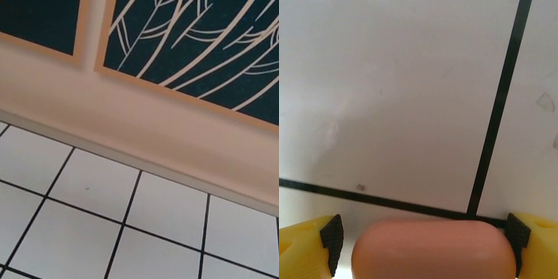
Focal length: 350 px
Please report the distance between the lens and the point at [197, 27]. (Unit: cm) Format: JSON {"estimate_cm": 40.0}
Which has the larger distance to the camera, the point at [110, 72] or the point at [251, 5]? Format: JSON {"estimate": "point at [110, 72]"}
In three-dimensional space, how far apart are the point at [268, 145] and the back wall at [135, 118] in cm? Format: JSON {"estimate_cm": 18.3}
need distance the point at [34, 204] to the point at [128, 171]
(Unit: cm) Format: JSON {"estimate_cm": 13.9}
which of the point at [34, 204] and the back wall at [135, 118] does the camera see from farther away
Format: JSON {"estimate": "back wall at [135, 118]"}
For this image, is the camera closer to the point at [268, 145] or not, when compared with the point at [43, 229]? Format: JSON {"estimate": false}
